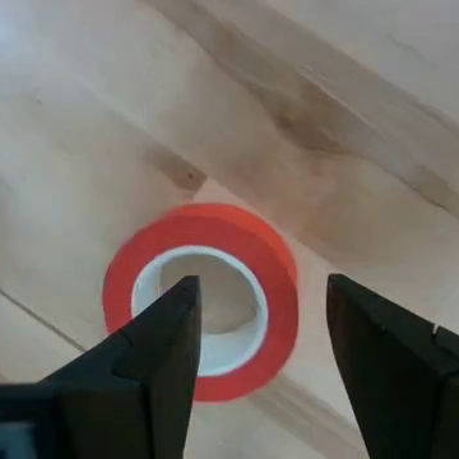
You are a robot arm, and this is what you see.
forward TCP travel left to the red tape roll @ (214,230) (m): 0.017
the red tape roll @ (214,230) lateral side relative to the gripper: left
